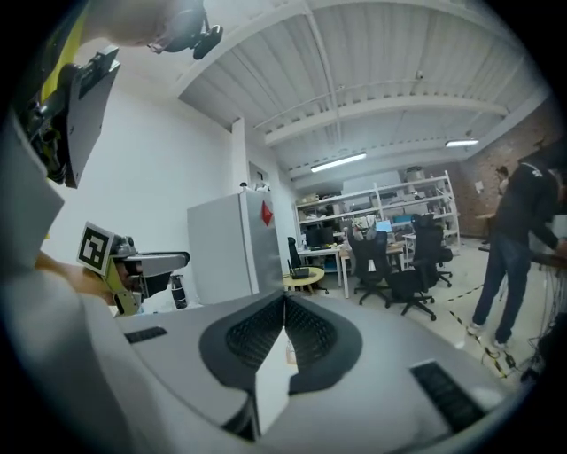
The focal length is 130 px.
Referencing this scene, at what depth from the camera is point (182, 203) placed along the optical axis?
0.966m

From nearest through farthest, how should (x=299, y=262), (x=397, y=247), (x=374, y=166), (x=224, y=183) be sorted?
(x=224, y=183)
(x=397, y=247)
(x=299, y=262)
(x=374, y=166)

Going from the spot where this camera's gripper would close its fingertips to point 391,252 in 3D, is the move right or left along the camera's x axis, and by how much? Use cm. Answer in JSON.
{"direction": "right", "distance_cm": 148.5}

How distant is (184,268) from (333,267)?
318.1cm

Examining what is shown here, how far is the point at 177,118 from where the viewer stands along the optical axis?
898mm

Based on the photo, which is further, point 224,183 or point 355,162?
point 355,162

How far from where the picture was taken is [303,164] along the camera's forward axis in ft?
11.231

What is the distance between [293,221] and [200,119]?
274.1cm

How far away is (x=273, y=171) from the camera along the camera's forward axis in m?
2.212

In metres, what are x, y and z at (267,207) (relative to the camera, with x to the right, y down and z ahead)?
(-0.128, -0.138, 1.071)

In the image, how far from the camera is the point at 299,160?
3200 mm

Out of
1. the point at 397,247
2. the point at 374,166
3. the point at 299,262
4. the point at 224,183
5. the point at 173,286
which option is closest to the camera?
the point at 173,286

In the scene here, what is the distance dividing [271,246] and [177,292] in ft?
2.562

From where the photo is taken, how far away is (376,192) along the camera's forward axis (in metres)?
2.569

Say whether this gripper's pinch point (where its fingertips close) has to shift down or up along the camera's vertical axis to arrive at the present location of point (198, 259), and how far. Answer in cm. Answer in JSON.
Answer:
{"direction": "down", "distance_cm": 20.4}

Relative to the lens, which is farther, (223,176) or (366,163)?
(366,163)

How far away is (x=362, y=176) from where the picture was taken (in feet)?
11.980

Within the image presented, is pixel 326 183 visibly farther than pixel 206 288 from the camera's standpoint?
Yes

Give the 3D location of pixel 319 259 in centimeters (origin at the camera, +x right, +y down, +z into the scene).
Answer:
(88.8, 88.0, 321.2)

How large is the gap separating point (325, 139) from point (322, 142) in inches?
4.00

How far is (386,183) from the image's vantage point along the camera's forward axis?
3.516 m

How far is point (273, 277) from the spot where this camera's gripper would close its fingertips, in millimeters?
916

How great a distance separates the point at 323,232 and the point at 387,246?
1.345 m

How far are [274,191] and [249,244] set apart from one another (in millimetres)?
1542

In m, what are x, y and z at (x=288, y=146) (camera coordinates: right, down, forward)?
(0.097, -1.627, 2.580)

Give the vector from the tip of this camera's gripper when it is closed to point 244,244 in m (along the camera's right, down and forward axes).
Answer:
(-0.218, 0.064, 0.645)

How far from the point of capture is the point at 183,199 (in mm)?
975
